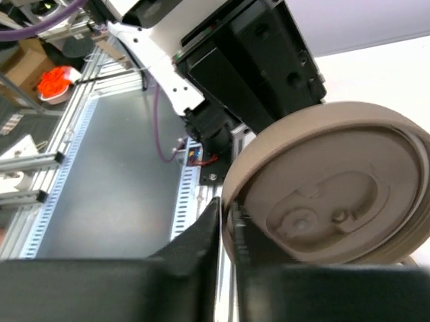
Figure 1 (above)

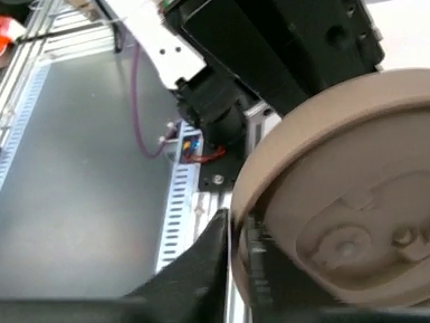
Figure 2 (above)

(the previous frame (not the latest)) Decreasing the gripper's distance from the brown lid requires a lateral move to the right.
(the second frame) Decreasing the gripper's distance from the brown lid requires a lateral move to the right.
